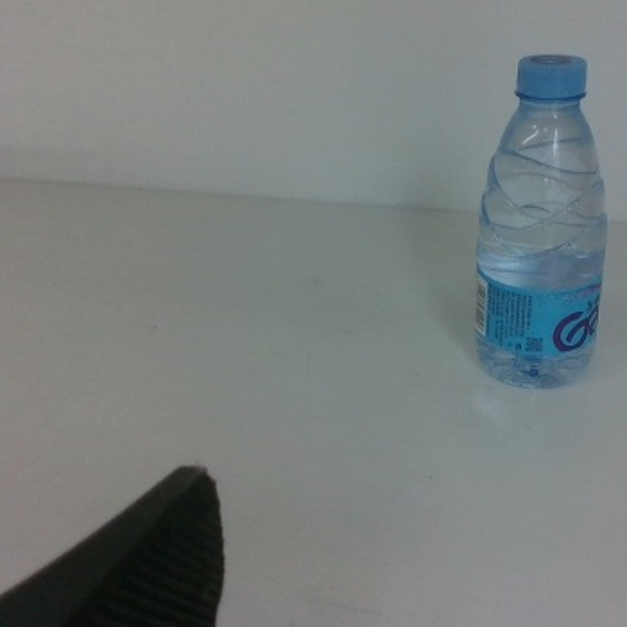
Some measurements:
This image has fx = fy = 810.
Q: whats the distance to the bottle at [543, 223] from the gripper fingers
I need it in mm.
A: That's about 278 millimetres.
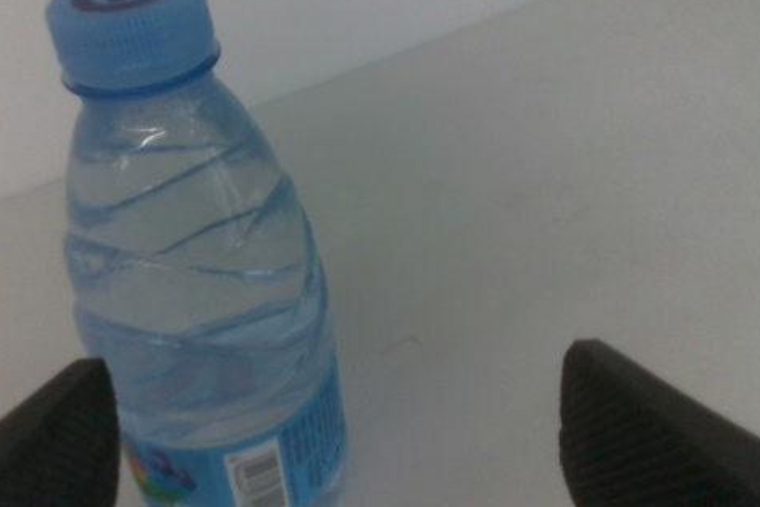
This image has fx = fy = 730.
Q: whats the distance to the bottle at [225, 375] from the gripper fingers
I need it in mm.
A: That's about 78 millimetres.
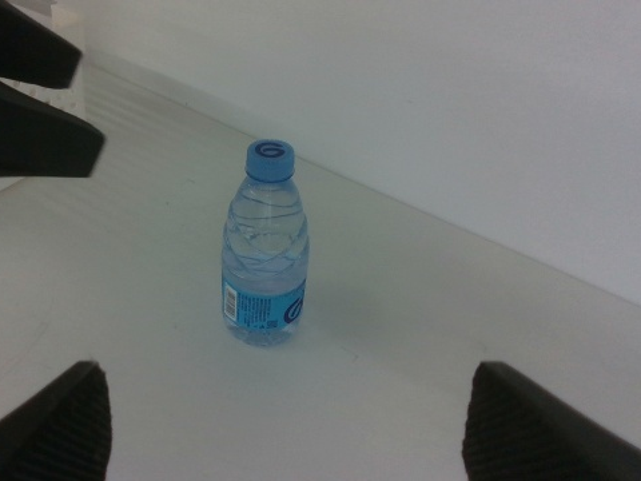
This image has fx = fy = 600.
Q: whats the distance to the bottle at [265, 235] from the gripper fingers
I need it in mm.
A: That's about 292 millimetres.
